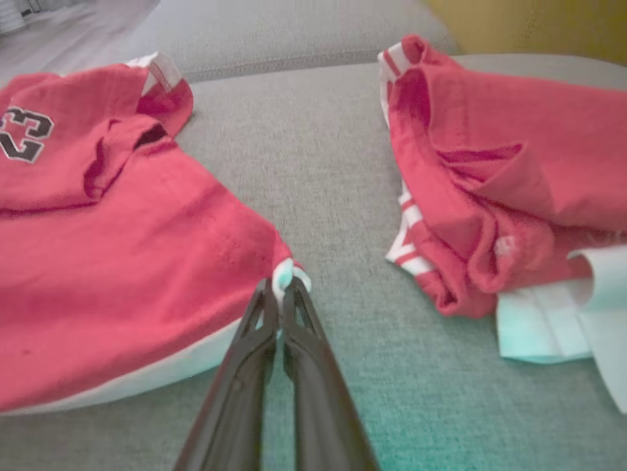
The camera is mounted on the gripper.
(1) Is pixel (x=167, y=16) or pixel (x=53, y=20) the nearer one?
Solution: Pixel (x=167, y=16)
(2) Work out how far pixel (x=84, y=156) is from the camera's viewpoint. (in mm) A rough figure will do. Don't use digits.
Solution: One hundred fifty-six millimetres
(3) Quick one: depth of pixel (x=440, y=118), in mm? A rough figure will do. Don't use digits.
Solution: One hundred forty-nine millimetres
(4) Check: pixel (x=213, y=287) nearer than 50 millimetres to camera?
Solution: Nope
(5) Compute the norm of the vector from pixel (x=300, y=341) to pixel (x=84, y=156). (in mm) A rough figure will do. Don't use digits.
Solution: One hundred fifty-five millimetres
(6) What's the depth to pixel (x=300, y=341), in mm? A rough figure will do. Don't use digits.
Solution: Seventy-four millimetres
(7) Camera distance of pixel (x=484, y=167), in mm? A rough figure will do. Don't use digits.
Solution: One hundred twenty-six millimetres
